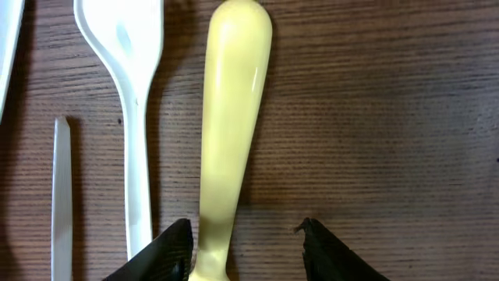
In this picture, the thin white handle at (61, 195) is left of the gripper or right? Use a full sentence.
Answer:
Aligning the TCP with the thin white handle at (61, 195) requires a shift to the left.
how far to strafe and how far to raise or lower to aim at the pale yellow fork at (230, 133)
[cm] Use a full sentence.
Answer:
You point straight at the pale yellow fork at (230, 133) after moving 0.6 cm left and 3.3 cm up.
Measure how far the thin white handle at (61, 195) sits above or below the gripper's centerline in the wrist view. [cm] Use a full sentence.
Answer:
Seen from the wrist camera, the thin white handle at (61, 195) sits off the gripper axis vertically, at 0.3 cm up.
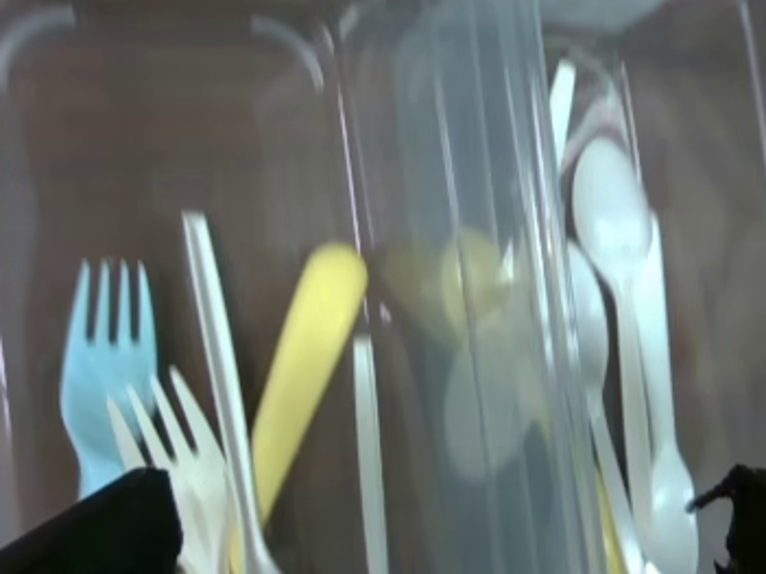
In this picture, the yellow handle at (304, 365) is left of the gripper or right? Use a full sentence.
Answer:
Aligning the TCP with the yellow handle at (304, 365) requires a shift to the left.
